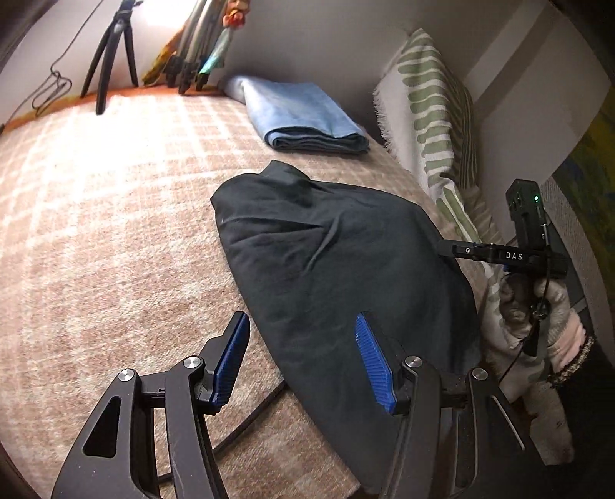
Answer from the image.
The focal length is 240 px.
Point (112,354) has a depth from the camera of 10 cm.
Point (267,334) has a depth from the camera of 14 cm.
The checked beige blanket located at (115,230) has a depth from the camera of 14 cm.
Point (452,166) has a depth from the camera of 48 cm.
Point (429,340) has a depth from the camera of 18 cm.
